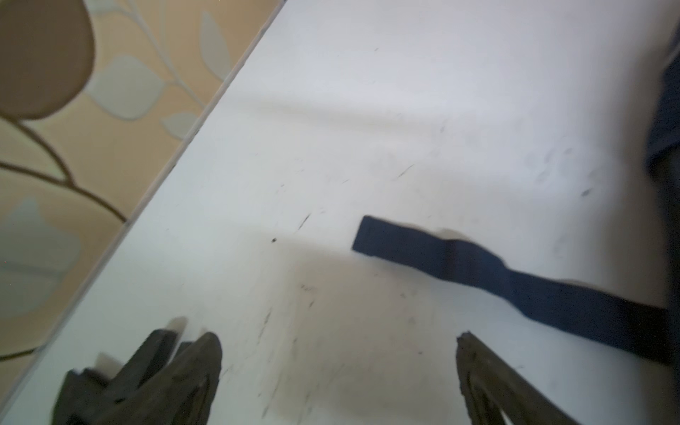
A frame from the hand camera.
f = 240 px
- Guess how far the spot at pixel <514, 315> is from the lens. Roughly is fine.
- about 5 inches
- The spot at pixel <369, 222> or the spot at pixel <409, 60>, which one's closer?
- the spot at pixel <369, 222>
- The spot at pixel <333, 173> vs the spot at pixel <494, 324>: is the first one farther from the camera?
- yes
- What's the camera's distance to the spot at pixel <176, 13>? Roughly is fine.
- about 9 inches
